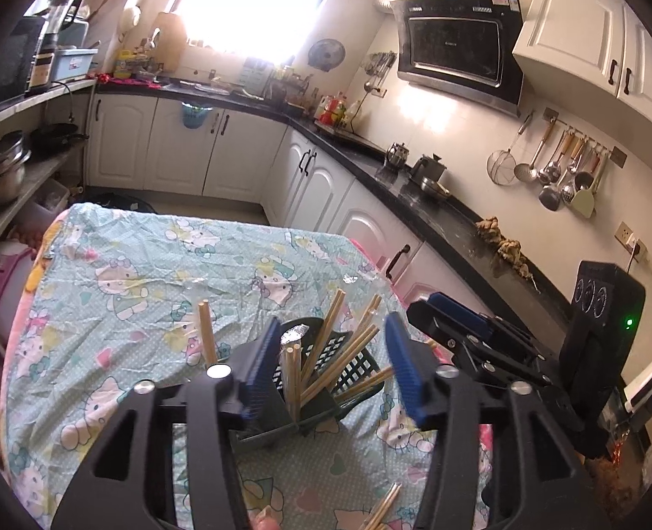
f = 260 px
Distance from camera: which is greater, pixel (428, 82) or pixel (187, 214)?
Out of pixel (428, 82) and pixel (187, 214), the one further from the camera is pixel (187, 214).
Where along the depth axis is pixel (148, 345), counting from the camera?
The z-distance from the camera to pixel (148, 345) is 0.280 meters.
How far is pixel (347, 220) from where the picture was taken?
Relative to the camera, pixel (347, 220) sits at a depth of 0.952 meters.
Measure pixel (148, 345) to pixel (231, 331), straight line.
The segment joining pixel (148, 345) and pixel (231, 331) has a length of 0.128 meters.
Work out how far pixel (231, 331) is from the camera's viewpoint.
The camera is separated from pixel (231, 331) by 0.362 meters.
So how far away from us is pixel (246, 69) in this picture?
Pixel (246, 69) is at a depth of 1.481 meters.
Tell me how far it is between pixel (246, 69) and pixel (347, 220).
Pixel (347, 220) lies at a distance from pixel (246, 69) of about 1.550 meters.
